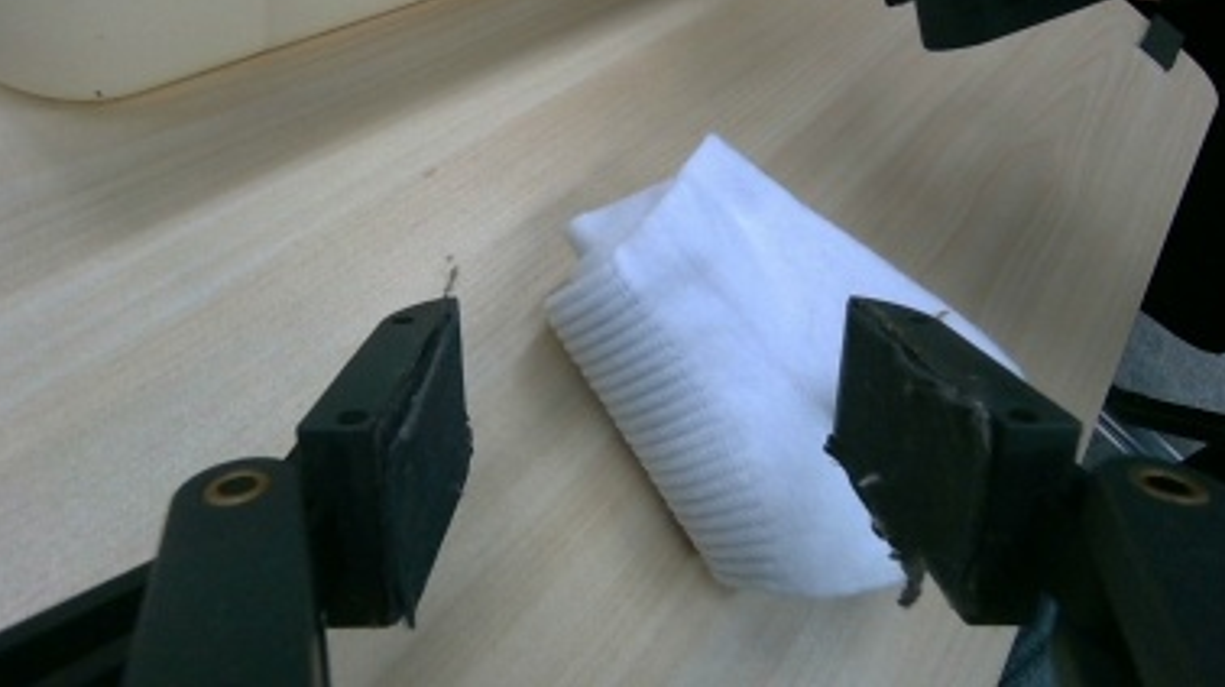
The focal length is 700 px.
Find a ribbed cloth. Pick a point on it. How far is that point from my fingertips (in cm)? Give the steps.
Where the fingertips would meet: at (660, 338), depth ≈ 11.2 cm
Ribbed cloth: at (753, 361), depth ≈ 14.1 cm
Forward = object depth - fingertip depth = 14.1 - 11.2 = 2.9 cm
Right of the fingertips ≈ 2.1 cm
Down from the fingertips ≈ 0.6 cm
Total distance = √(forward² + right² + down²) = √(2.9² + 2.1² + 0.6²) = 3.6 cm
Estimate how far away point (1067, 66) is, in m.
0.34
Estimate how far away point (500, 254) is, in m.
0.17
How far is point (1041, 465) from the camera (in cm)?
6.4
